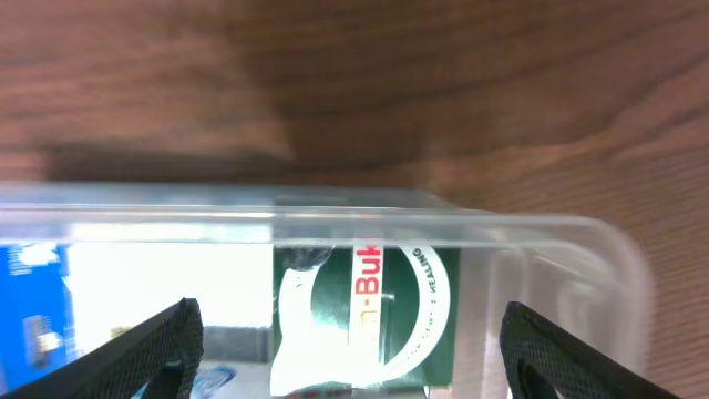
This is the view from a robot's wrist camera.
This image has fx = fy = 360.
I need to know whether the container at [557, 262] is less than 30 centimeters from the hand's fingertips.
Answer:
Yes.
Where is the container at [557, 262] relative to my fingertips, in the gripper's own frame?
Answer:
Right: 11.0 centimeters, down: 3.9 centimeters, forward: 8.8 centimeters.
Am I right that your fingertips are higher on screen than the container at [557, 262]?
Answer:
No.
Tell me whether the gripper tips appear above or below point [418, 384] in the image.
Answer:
Above.
